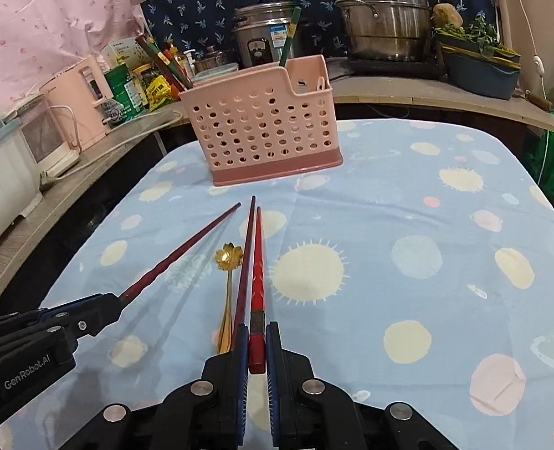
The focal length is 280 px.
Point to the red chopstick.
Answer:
(257,276)

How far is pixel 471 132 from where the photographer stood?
41.4cm

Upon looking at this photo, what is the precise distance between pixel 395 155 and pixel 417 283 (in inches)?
8.85

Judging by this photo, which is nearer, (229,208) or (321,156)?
(229,208)

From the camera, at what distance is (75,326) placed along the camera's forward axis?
11.3cm

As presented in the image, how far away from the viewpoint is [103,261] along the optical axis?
0.324m

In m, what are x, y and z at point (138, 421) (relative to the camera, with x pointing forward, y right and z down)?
(0.056, -0.037, 0.052)

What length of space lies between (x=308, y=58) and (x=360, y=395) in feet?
1.257

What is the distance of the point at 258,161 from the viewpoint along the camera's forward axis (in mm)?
375

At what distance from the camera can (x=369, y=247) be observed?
0.811ft

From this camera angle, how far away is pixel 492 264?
199mm

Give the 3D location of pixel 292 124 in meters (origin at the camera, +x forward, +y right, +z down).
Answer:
(0.342, 0.020, -0.127)

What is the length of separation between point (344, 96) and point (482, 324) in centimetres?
51.1

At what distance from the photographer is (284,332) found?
0.202 m

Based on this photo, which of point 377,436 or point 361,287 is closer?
point 377,436

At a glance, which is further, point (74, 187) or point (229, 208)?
point (74, 187)

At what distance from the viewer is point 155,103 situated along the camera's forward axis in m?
0.870

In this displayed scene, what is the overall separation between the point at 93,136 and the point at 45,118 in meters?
0.160
